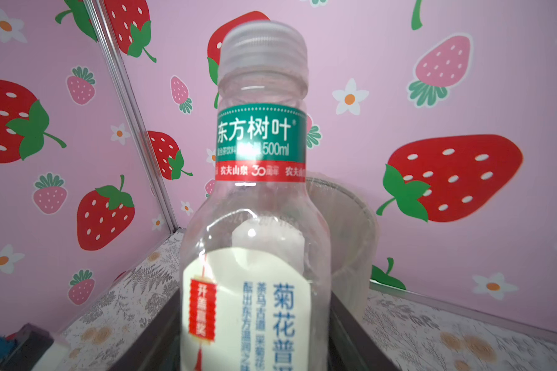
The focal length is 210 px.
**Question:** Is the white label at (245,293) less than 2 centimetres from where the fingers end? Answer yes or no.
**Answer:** No

